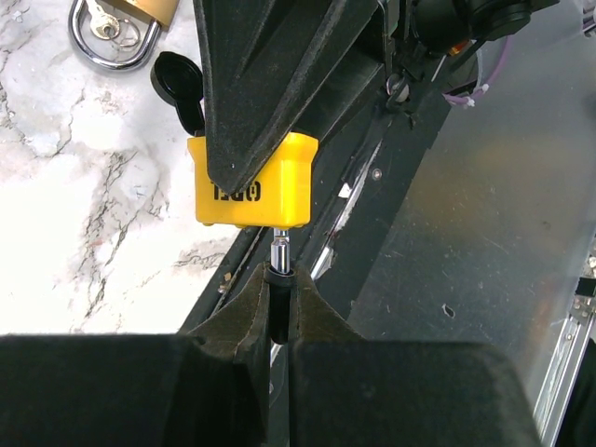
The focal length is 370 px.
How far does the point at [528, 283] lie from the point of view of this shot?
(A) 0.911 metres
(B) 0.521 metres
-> B
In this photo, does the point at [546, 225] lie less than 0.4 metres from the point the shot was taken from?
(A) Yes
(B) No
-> B
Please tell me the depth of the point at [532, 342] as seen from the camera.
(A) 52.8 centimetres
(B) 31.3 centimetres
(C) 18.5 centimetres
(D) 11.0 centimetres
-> A
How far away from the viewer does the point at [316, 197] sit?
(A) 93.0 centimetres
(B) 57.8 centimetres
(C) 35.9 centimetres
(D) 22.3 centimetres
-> C
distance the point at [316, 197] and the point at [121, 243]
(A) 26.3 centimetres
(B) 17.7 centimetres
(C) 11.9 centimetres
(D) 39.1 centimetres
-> B
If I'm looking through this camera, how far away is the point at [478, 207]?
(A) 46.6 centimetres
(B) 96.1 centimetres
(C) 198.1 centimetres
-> A
